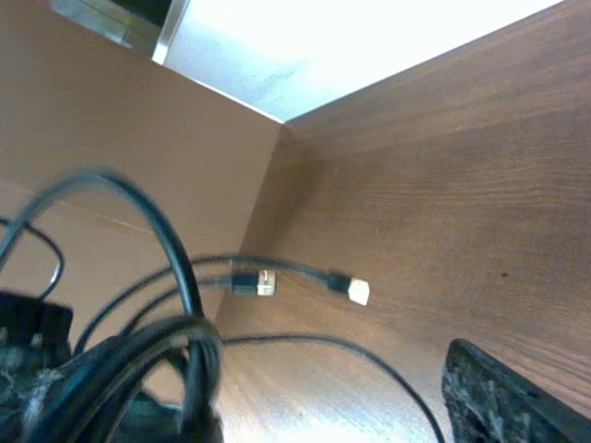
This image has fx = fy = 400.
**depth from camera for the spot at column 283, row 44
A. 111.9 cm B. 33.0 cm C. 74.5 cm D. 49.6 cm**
C. 74.5 cm

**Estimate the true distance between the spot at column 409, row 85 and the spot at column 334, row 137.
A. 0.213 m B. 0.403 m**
A. 0.213 m

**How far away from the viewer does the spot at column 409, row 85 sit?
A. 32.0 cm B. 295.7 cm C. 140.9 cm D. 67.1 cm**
D. 67.1 cm

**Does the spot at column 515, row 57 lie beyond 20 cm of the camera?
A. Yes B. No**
A. Yes

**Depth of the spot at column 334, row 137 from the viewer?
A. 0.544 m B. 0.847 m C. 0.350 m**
B. 0.847 m

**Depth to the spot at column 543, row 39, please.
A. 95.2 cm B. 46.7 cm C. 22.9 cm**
B. 46.7 cm

